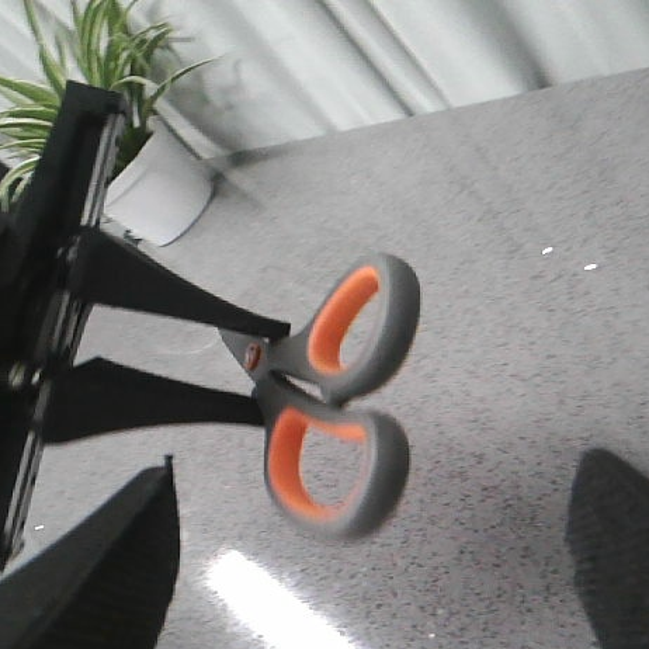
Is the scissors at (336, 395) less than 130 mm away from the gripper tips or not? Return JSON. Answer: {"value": true}
